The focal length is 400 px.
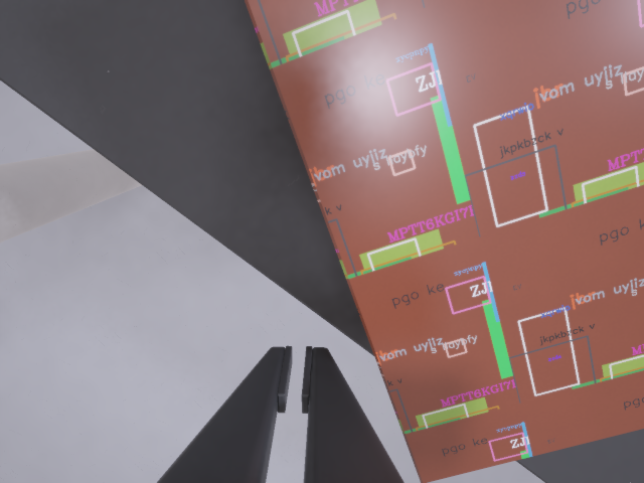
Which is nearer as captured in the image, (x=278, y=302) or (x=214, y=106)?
(x=214, y=106)

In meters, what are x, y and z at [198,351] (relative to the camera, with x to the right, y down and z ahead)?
(-0.404, 0.361, 1.296)

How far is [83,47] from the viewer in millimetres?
174

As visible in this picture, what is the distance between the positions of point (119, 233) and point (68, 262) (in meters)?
0.191

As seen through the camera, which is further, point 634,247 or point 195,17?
point 195,17

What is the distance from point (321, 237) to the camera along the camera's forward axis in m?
0.200

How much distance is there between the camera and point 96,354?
4.280 ft

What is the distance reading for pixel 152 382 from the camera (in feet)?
4.386

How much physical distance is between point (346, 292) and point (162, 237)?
3.544 feet

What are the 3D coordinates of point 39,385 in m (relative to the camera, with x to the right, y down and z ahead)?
(-0.961, 0.492, 1.347)

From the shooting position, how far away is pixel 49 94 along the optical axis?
0.591 feet

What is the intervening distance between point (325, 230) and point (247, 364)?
3.972ft

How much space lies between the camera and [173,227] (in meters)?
1.163

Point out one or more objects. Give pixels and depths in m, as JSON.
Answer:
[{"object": "box", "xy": [480, 208], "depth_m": 0.105}]

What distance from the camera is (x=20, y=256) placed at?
119.8 centimetres

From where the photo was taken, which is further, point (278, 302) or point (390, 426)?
point (390, 426)

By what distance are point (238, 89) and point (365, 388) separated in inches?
51.15

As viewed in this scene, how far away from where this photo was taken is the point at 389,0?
0.090m
